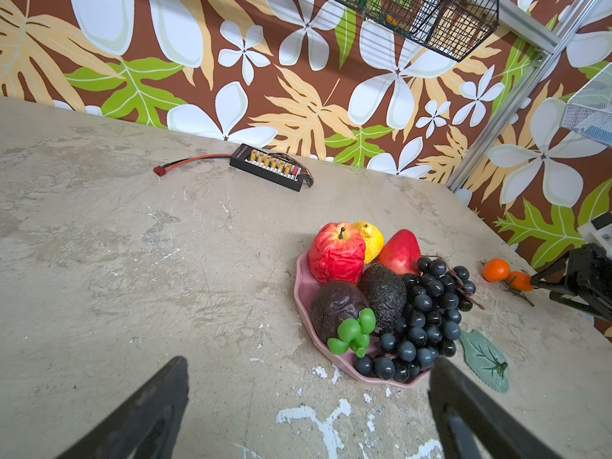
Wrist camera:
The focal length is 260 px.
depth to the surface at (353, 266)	30 centimeters
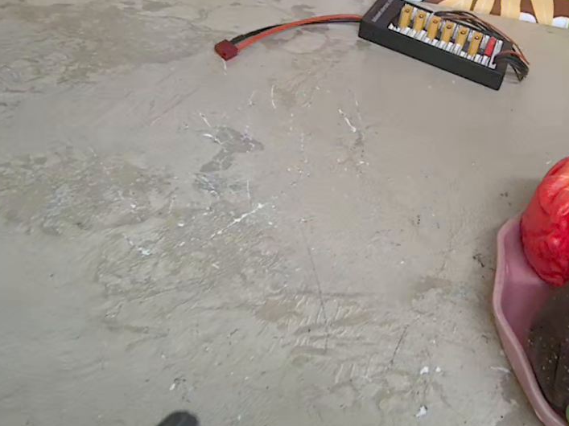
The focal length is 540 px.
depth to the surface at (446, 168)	38 centimeters
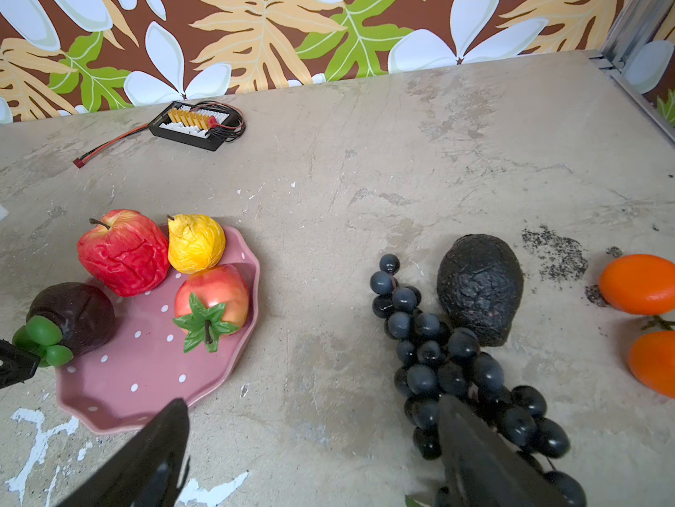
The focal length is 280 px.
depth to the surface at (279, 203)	34 centimeters
